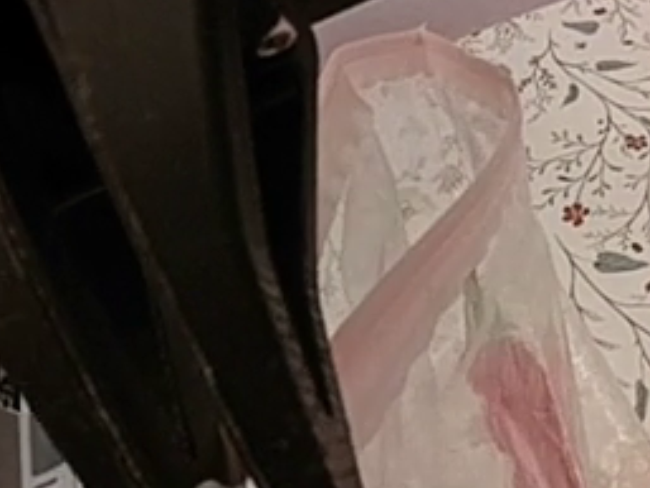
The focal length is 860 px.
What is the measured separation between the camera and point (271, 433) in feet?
0.258

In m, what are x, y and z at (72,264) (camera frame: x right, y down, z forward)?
(-0.025, 0.002, 0.084)

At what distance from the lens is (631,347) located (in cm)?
45.0

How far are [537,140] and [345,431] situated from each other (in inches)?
20.85

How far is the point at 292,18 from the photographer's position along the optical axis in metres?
0.106

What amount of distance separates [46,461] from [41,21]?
503mm

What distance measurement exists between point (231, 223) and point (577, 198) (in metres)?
0.492

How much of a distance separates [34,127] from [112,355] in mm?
25

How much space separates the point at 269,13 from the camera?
98mm

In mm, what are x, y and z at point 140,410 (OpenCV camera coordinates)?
(-19, 17, 84)

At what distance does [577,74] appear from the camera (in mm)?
619

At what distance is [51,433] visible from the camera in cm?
8.0

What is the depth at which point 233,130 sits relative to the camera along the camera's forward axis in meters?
0.077

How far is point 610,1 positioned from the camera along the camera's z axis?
0.672m

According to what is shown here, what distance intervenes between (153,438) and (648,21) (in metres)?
0.648

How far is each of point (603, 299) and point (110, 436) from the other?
43.8cm

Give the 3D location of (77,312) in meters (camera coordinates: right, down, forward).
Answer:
(-0.024, 0.007, 0.081)

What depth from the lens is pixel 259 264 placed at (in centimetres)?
8.0
